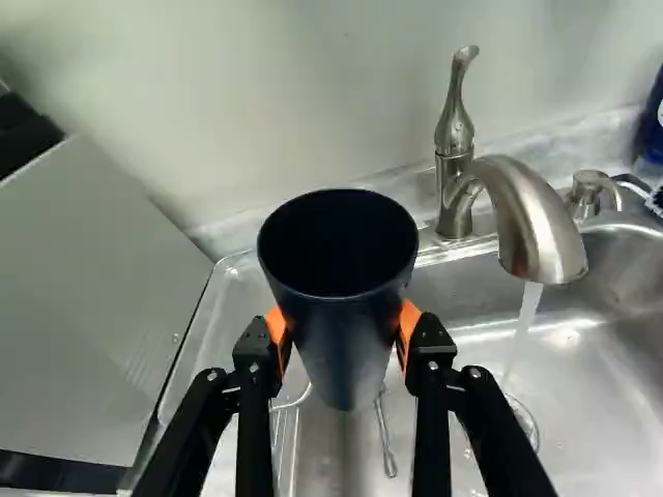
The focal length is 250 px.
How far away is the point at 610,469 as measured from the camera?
0.328 meters

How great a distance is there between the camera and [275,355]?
5.17 inches

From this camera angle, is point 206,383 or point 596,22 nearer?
point 206,383

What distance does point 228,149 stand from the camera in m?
0.423

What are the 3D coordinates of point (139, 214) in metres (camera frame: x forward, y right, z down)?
(0.390, -0.320, -0.068)

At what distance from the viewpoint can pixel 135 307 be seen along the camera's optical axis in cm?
35.3

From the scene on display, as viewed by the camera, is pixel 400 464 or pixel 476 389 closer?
pixel 476 389

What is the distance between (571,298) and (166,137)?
76.6cm

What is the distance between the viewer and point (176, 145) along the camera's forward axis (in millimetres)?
416

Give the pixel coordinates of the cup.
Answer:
[339,326]

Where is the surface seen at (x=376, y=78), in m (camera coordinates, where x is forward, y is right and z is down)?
(0.355, 0.050, -0.258)

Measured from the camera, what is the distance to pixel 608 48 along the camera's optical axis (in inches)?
12.99

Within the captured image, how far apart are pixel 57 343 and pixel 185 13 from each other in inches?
16.24

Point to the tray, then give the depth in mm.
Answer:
(236, 298), 500 mm

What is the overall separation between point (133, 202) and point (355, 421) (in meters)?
0.529

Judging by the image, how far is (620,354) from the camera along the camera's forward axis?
0.403m

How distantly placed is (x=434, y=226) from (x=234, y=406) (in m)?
0.411

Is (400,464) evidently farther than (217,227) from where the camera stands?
No

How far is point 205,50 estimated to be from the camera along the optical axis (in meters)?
0.326
